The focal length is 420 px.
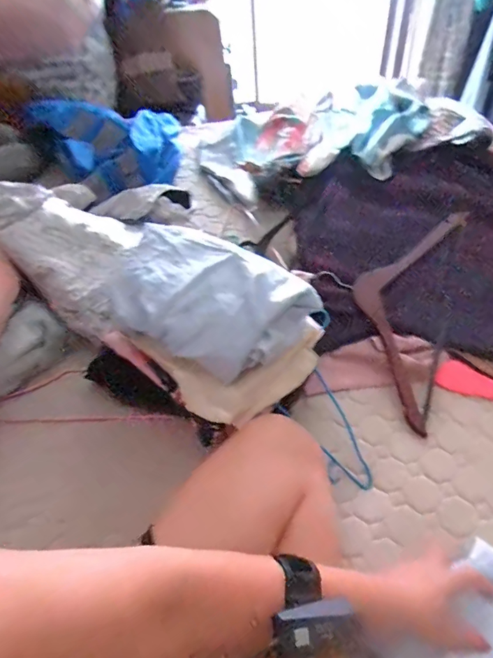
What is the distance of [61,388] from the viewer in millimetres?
736

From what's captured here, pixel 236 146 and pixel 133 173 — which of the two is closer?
pixel 133 173

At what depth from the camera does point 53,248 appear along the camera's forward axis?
2.491 ft

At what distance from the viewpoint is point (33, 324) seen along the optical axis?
747mm

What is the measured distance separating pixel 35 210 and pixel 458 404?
77.9 centimetres

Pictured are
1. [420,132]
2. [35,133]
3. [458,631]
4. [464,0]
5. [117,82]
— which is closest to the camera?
[458,631]

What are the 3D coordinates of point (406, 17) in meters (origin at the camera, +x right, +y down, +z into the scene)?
(0.872, -1.705, 2.307)

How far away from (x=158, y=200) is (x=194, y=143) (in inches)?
14.71

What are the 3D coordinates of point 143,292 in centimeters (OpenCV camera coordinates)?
(-14.0, -5.0, 57.3)

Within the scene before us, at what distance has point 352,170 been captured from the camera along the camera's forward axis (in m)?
0.93

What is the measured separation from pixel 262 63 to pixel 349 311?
2215mm

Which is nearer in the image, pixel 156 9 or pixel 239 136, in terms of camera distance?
pixel 239 136

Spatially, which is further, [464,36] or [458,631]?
[464,36]

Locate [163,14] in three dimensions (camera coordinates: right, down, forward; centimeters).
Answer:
(-28.3, -107.7, 144.5)

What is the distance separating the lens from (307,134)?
45.76 inches

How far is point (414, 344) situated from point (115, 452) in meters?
0.52

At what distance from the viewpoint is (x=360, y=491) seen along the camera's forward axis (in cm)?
58.8

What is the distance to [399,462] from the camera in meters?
0.61

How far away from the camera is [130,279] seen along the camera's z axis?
1.976 feet

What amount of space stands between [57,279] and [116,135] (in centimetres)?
45.0

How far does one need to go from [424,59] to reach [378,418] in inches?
97.17

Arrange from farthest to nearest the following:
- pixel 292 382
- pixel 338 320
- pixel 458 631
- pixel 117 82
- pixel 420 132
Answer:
pixel 117 82
pixel 420 132
pixel 338 320
pixel 292 382
pixel 458 631

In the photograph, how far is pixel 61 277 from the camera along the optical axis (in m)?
0.75
